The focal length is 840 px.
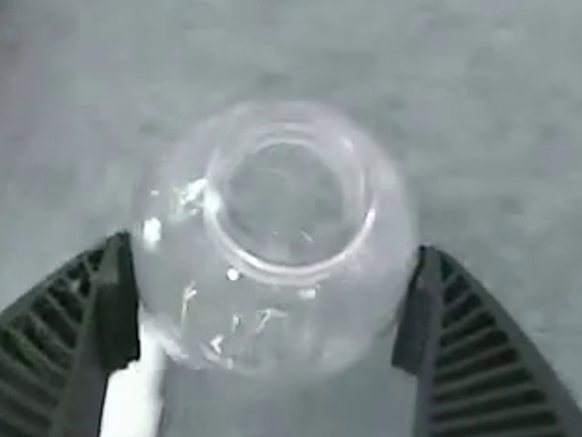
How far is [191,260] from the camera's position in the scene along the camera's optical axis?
12.5 cm

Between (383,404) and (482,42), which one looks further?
(482,42)

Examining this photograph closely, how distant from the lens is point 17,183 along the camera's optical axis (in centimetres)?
32.2

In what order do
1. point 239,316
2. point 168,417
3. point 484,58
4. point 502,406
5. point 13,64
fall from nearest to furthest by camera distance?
point 502,406 → point 239,316 → point 168,417 → point 13,64 → point 484,58

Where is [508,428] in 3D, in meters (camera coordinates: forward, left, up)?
(0.100, -0.024, -0.024)

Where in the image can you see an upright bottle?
[273,225]

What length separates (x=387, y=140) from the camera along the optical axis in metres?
0.363

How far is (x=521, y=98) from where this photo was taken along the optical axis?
0.387m

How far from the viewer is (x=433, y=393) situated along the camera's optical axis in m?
0.105

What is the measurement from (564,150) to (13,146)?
0.236 meters

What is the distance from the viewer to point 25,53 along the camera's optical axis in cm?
34.8

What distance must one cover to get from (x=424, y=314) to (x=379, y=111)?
0.832 feet

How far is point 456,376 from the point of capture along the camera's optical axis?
4.26 inches

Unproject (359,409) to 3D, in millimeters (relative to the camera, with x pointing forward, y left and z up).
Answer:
(311, -24, -68)

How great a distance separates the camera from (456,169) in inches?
14.30

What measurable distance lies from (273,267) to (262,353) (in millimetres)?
14

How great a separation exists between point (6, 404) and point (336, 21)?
315 mm

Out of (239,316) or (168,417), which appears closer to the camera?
(239,316)
